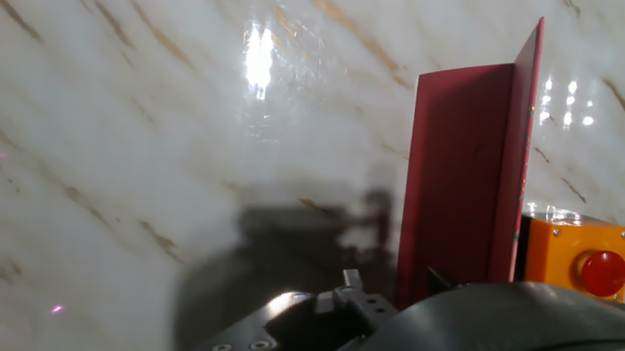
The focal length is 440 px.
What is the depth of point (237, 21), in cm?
39.7
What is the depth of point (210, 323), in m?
0.425
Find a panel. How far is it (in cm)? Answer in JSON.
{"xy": [467, 185], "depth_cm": 36.3}
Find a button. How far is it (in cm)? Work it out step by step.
Position in the image: (602, 271)
Edge pixels: (602, 251), (602, 295)
Size in the image = 295 − 251 = 44 px
Physical size ≈ 3.8 cm
Depth = focal length × physical size ÷ size in the image = 440 × 3.8 ÷ 44 = 38.0 cm
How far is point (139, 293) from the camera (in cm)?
41.4
